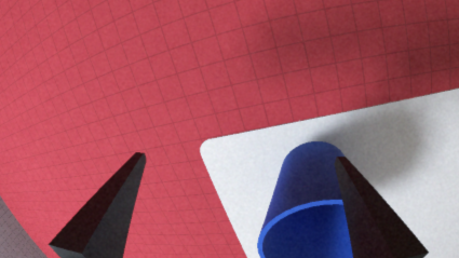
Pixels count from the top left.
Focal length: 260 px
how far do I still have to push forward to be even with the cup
About 1.5 cm
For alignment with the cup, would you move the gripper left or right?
Right
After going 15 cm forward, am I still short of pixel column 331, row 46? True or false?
False
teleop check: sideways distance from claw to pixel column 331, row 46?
5.9 cm to the right
